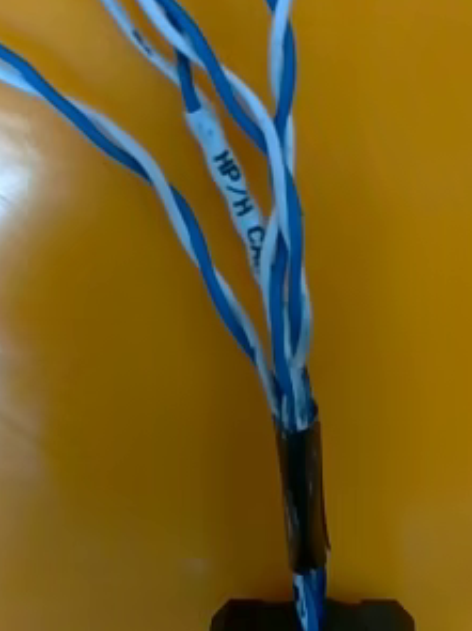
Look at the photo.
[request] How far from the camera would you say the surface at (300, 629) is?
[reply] About 4.0 inches
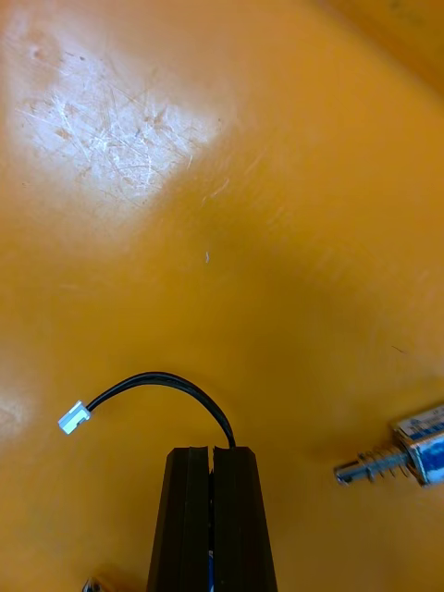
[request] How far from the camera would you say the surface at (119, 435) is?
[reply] About 4.6 inches
